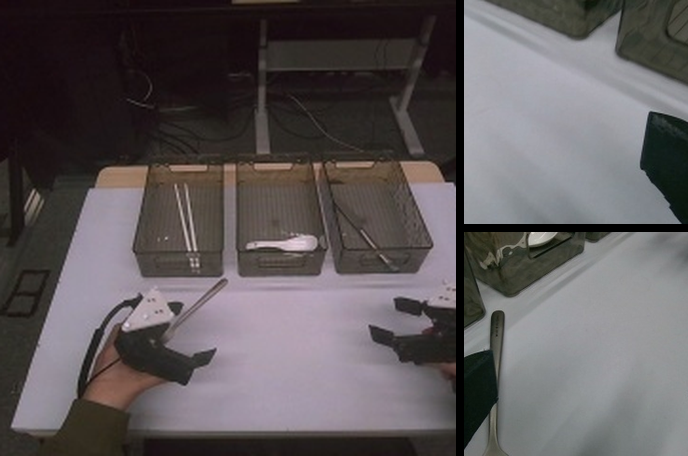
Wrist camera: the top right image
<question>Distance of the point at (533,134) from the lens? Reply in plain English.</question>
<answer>Estimated at 171 mm.</answer>
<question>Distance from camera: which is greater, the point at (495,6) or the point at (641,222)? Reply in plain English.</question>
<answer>The point at (495,6) is farther.</answer>
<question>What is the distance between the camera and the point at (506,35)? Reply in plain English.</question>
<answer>The point at (506,35) sits about 237 mm away.</answer>
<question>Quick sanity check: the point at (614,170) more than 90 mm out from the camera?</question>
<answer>yes</answer>
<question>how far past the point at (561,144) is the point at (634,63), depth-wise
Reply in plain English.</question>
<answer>About 47 mm further away.</answer>
